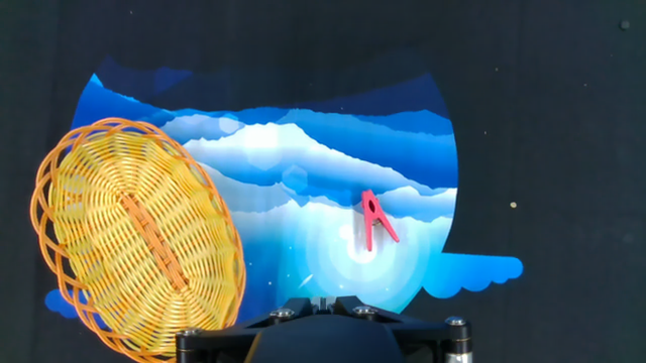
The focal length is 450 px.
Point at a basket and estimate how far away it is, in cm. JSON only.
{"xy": [142, 255], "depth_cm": 40.9}
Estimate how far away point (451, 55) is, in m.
0.441
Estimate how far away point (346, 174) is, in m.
0.430
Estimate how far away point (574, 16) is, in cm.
44.8
